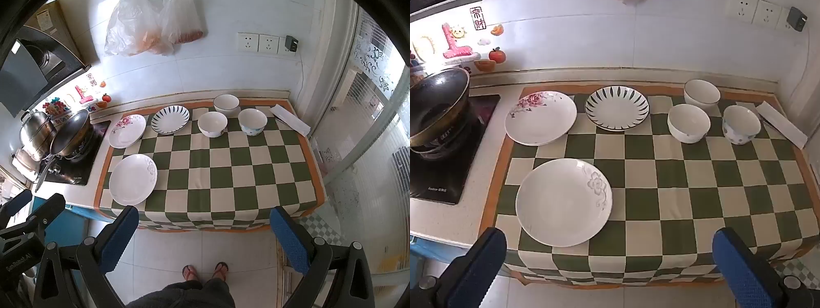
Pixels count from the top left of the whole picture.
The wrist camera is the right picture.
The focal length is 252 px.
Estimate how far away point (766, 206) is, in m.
0.571
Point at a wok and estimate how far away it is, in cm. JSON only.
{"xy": [429, 110], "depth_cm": 65.2}
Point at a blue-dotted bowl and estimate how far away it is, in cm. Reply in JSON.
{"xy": [741, 123], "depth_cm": 68.8}
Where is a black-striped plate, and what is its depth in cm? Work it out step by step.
Location: (617, 107)
Edges: (588, 117), (645, 98)
Size in pixels = √((645 - 588)² + (117 - 98)²) = 60 px
True size ≈ 18.3 cm
Depth = focal length · true size / size in pixels = 252 · 18.3 / 60 = 76.9 cm
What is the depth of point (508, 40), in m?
0.688
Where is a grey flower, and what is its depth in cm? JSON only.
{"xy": [564, 202], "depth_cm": 57.7}
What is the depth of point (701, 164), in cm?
64.4
